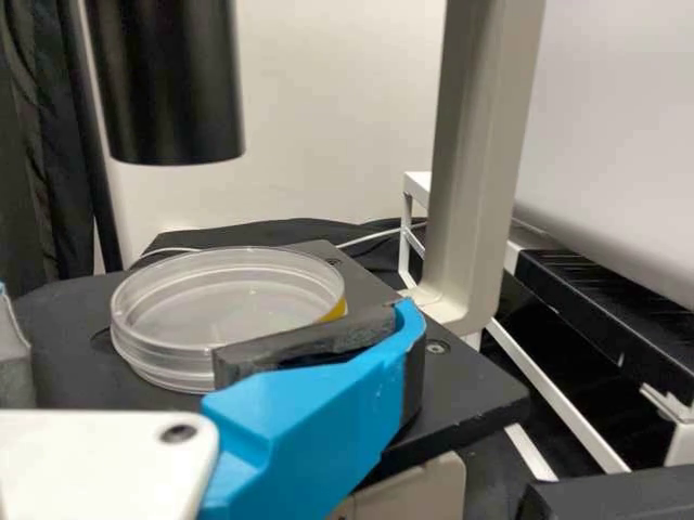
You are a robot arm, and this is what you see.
As far as I can tell, the surface at (550, 63) is 321 millimetres from the camera.
The surface at (615, 190) is at a depth of 272 millimetres.
The surface at (118, 353) has a depth from the camera of 183 millimetres.
